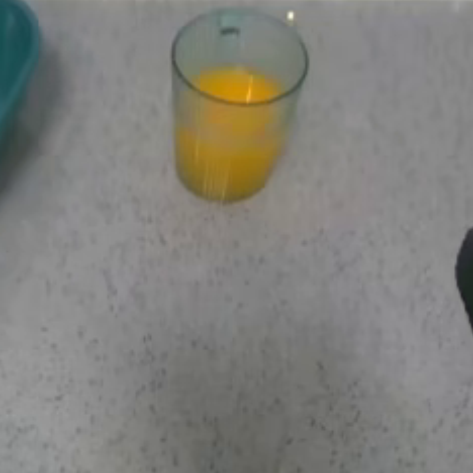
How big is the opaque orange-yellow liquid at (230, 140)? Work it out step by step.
Actual size ~ 9.1 cm
Endpoints: (230, 67), (230, 201)
Size in the image = 201 - 67 = 134 px
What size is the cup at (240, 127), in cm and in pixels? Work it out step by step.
Actual size ~ 12.6 cm
Endpoints: (240, 9), (240, 199)
Size in the image = 199 - 9 = 190 px
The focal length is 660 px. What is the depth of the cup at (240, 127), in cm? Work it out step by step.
Depth = focal length * actual size / size in the image = 660 * 12.6 / 190 = 43.8 cm
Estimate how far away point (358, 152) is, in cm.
50.5
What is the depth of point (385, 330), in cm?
42.8
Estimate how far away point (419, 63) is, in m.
0.557
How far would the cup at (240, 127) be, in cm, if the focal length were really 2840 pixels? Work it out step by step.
Depth = focal length * actual size / size in the image = 2840 * 12.6 / 190 = 188.3 cm
